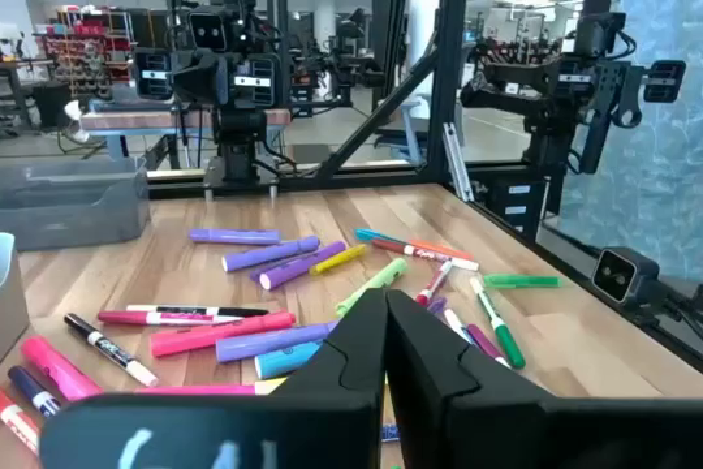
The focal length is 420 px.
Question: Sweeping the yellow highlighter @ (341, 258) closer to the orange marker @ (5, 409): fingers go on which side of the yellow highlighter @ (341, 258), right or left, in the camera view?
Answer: right

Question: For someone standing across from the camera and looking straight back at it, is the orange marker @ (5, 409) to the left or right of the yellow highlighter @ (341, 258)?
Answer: right

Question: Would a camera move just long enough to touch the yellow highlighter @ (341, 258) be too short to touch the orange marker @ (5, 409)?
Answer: no

